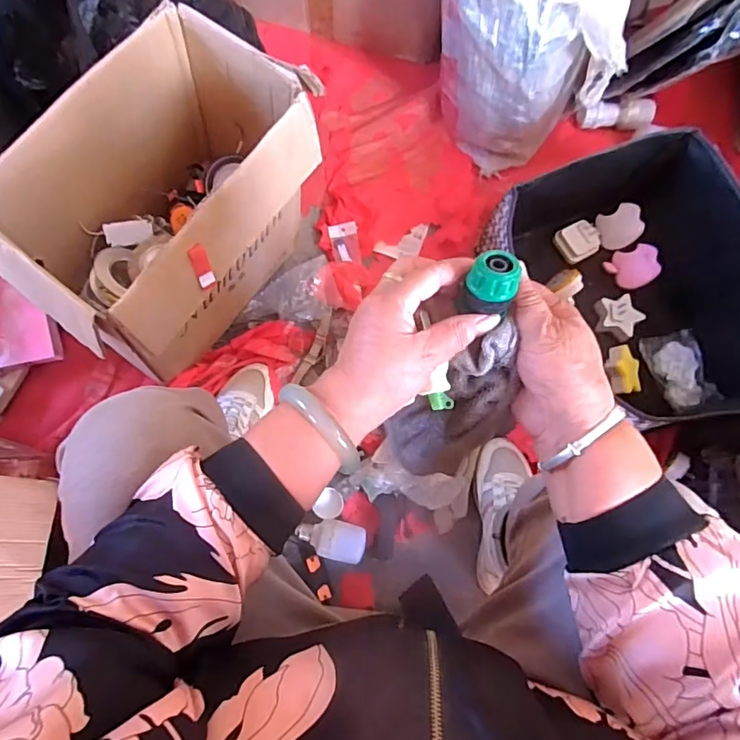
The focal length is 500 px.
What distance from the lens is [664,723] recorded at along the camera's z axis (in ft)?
0.931

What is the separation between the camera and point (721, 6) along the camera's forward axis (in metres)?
0.770

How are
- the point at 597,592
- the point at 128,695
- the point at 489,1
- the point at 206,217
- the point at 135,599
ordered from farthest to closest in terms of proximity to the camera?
1. the point at 489,1
2. the point at 206,217
3. the point at 597,592
4. the point at 135,599
5. the point at 128,695

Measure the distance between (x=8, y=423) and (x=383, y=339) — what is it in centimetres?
77.4

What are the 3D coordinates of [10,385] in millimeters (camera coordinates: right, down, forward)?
(-592, 26, 764)

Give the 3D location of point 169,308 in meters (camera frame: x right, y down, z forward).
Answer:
(-0.234, -0.068, 0.564)

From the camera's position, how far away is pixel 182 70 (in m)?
0.694

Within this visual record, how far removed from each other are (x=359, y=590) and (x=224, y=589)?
1.742 feet

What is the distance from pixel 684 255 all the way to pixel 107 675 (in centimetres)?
99.2

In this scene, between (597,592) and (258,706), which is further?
(597,592)

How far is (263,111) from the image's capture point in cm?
68.4

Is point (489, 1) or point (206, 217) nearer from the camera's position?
point (206, 217)

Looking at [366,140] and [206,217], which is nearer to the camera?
[206,217]

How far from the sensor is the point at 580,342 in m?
0.336

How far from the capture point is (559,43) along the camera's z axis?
78.9 centimetres

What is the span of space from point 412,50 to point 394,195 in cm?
32.9

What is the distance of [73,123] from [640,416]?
0.784m

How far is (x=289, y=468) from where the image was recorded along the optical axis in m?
0.311

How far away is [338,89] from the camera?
3.362 ft

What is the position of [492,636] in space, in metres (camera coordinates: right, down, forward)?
(0.102, 0.228, 0.415)

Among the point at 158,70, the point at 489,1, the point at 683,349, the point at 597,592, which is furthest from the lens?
the point at 683,349

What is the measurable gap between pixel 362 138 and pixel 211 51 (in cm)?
38.6

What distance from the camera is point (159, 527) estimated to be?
27.8 cm
